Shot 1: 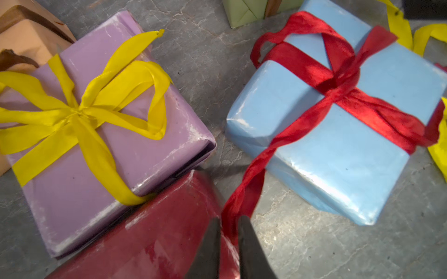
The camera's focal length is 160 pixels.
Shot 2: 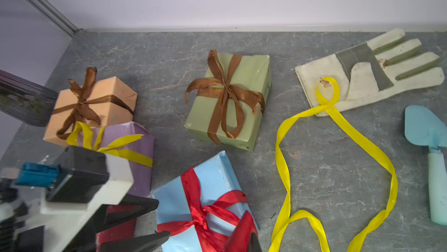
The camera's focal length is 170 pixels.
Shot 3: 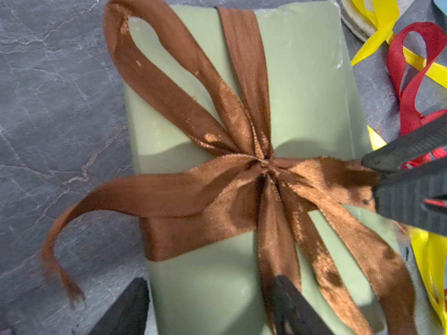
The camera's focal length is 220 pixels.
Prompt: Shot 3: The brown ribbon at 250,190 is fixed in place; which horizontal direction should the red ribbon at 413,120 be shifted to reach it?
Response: left

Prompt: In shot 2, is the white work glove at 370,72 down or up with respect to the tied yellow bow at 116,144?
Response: up

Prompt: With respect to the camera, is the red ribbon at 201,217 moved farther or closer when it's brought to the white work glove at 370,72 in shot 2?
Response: farther

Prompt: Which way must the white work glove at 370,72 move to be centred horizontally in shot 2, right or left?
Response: left

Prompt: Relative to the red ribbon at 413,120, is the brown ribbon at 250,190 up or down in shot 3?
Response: down

